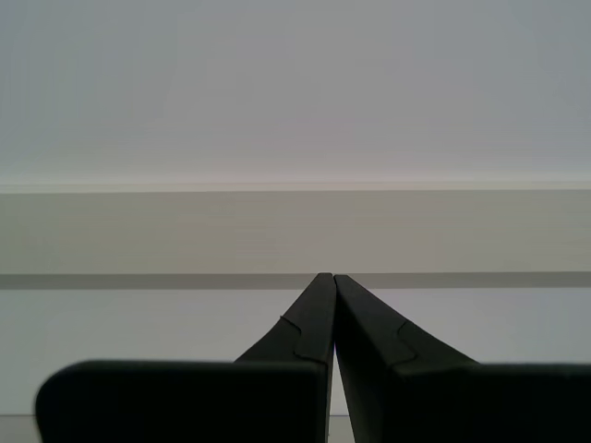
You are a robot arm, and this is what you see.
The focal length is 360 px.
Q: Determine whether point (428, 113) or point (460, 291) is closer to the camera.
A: Point (428, 113)
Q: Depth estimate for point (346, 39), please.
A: 38.3 centimetres
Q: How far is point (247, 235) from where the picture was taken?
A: 44.5 centimetres
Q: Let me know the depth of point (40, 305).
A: 49.4 centimetres
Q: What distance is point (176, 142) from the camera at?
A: 41.9 centimetres
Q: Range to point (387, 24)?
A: 37.8 centimetres
